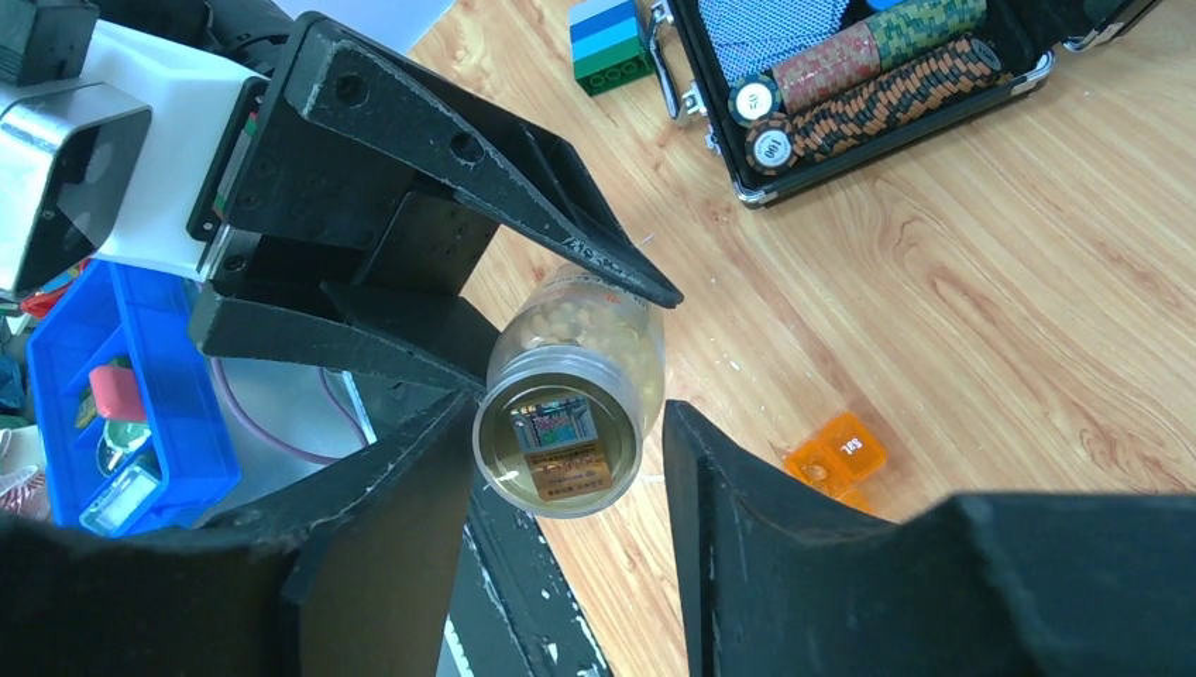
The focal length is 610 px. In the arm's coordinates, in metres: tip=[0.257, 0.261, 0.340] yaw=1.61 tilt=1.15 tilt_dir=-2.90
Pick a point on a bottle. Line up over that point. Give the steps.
Bottle: pixel (574, 374)
Where the gripper would land: (772, 451)
Error right in the image ≈ 0.008 m (as if seen from straight overhead; perspective puts the point's pixel left of the landing spot)
Error up in the image ≈ 0.006 m
Image right, in the arm's axes = (cos(yaw), sin(yaw)) = (cos(1.61), sin(1.61)) = (-0.039, 0.999)
Image up, in the arm's axes = (-sin(yaw), cos(yaw)) = (-0.999, -0.039)
Move = error right · image right + error up · image up = 0.008 · (-0.039, 0.999) + 0.006 · (-0.999, -0.039) = (-0.006, 0.008) m
Target = tip + move = (0.257, 0.261) + (-0.006, 0.008) = (0.251, 0.269) m
Distance to move = √((-0.006)² + 0.008²) = 0.010 m
Lined up already (within 0.02 m)? 0.010 < 0.02, so yes
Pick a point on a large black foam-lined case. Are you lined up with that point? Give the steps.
Large black foam-lined case: pixel (1027, 28)
Where the gripper would land: (772, 451)
Error right in the image ≈ 0.182 m
Error up in the image ≈ 0.255 m
Image right, in the arm's axes = (cos(yaw), sin(yaw)) = (cos(1.61), sin(1.61)) = (-0.039, 0.999)
Image up, in the arm's axes = (-sin(yaw), cos(yaw)) = (-0.999, -0.039)
Move = error right · image right + error up · image up = 0.182 · (-0.039, 0.999) + 0.255 · (-0.999, -0.039) = (-0.262, 0.172) m
Target = tip + move = (0.257, 0.261) + (-0.262, 0.172) = (-0.005, 0.433) m
Distance to move = √((-0.262)² + 0.172²) = 0.313 m
Lined up (within 0.02 m)? 0.313 ≥ 0.02, so no
